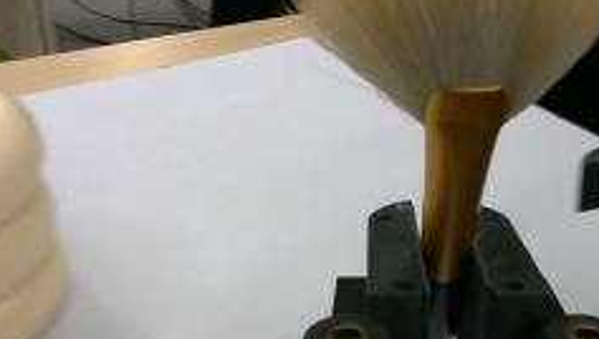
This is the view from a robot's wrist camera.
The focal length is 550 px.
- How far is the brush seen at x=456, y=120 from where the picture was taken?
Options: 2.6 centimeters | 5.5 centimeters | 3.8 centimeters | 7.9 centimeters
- 7.9 centimeters
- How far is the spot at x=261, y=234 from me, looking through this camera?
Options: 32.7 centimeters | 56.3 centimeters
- 32.7 centimeters
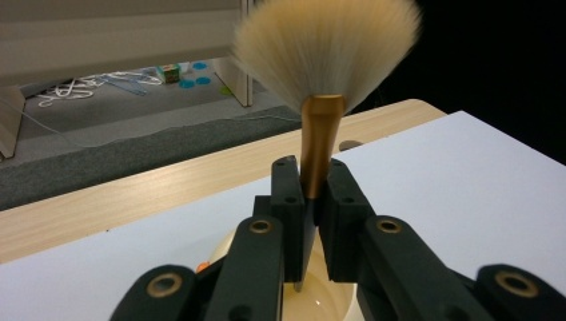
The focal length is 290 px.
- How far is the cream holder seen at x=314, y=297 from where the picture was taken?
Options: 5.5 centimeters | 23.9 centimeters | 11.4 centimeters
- 23.9 centimeters
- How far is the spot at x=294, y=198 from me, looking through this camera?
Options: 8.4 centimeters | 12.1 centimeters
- 8.4 centimeters
